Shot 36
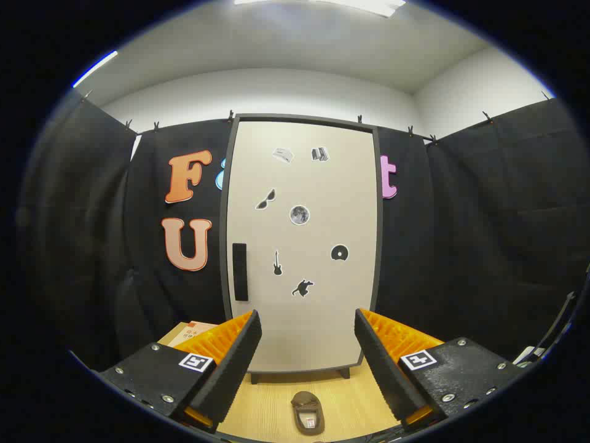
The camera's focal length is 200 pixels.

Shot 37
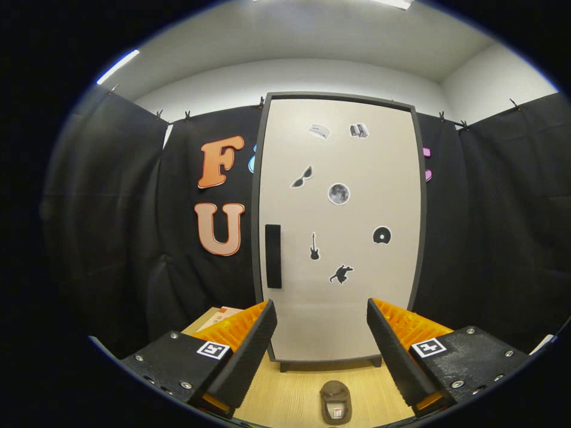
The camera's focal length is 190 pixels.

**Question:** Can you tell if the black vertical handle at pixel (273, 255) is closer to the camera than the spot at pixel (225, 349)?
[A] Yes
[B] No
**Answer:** [B] No

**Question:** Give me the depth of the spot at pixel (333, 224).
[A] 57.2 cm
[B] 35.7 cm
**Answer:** [B] 35.7 cm

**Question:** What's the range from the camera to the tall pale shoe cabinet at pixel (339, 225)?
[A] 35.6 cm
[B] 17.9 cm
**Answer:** [A] 35.6 cm

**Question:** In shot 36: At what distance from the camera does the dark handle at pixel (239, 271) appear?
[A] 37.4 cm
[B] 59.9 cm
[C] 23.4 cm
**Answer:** [A] 37.4 cm

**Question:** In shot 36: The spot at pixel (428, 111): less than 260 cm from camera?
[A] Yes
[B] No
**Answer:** [A] Yes

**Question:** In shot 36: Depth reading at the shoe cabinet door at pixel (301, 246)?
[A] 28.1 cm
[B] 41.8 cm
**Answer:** [B] 41.8 cm

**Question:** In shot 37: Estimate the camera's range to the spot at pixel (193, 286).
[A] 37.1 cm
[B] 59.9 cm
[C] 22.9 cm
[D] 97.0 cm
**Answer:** [D] 97.0 cm

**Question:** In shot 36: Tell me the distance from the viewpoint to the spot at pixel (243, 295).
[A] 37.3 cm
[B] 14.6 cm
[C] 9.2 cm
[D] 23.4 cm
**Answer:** [A] 37.3 cm

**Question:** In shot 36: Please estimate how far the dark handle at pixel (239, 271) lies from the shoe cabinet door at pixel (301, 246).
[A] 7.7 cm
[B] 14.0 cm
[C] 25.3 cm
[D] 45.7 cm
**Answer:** [B] 14.0 cm

